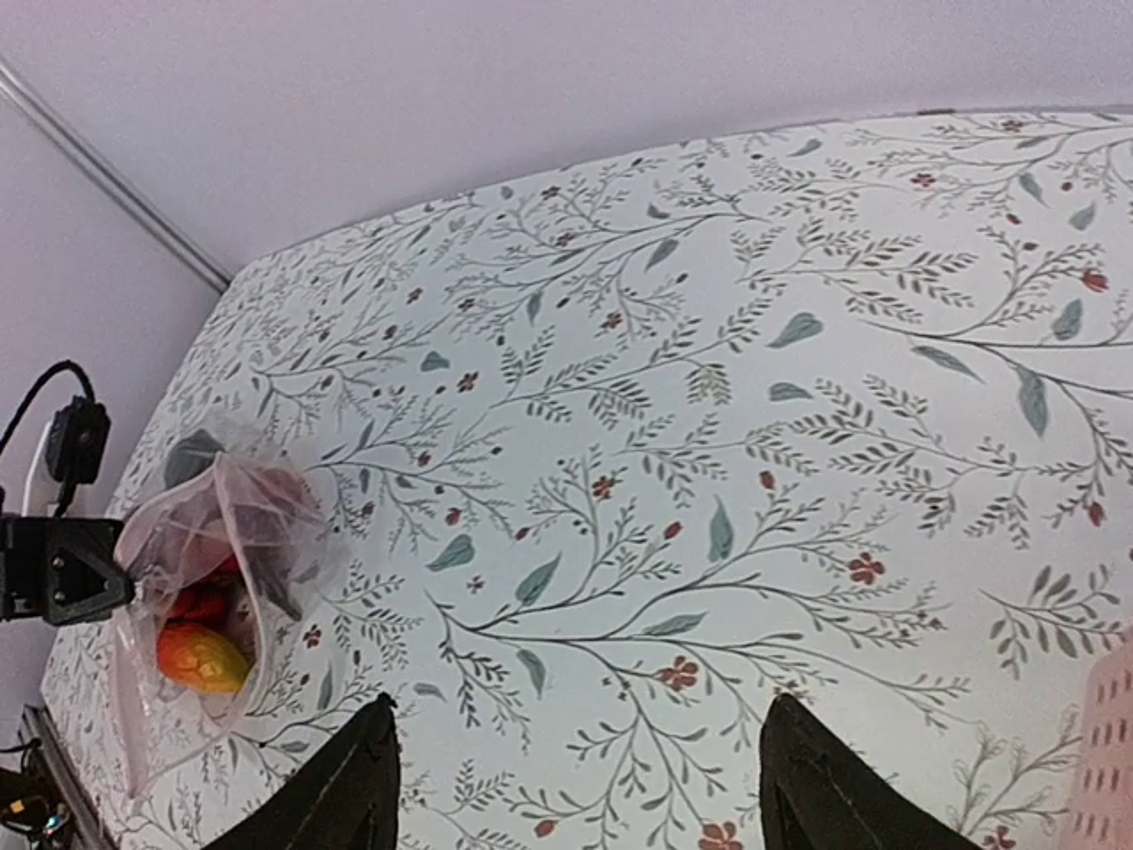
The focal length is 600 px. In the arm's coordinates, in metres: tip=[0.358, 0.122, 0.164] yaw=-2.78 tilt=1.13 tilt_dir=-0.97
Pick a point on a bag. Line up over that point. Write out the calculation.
Bag: at (220, 540)
Spot straight below the gripper: (756, 758)
Gap right in the image ~ -0.288 m
Gap up in the image ~ 0.126 m
Image right, in the arm's axes = (cos(yaw), sin(yaw)) = (cos(-2.78), sin(-2.78)) = (-0.935, -0.354)
Image up, in the arm's axes = (-sin(yaw), cos(yaw)) = (0.354, -0.935)
Move = gap right * image right + gap up * image up = -0.288 * (-0.935, -0.354) + 0.126 * (0.354, -0.935) = (0.314, -0.016) m
New position = tip + move = (0.358, 0.122) + (0.314, -0.016) = (0.672, 0.106) m
Distance to move = sqrt(0.314**2 + (-0.016)**2) = 0.314 m
Lined up before moving (within 0.02 m)? 0.314 >= 0.02, so no
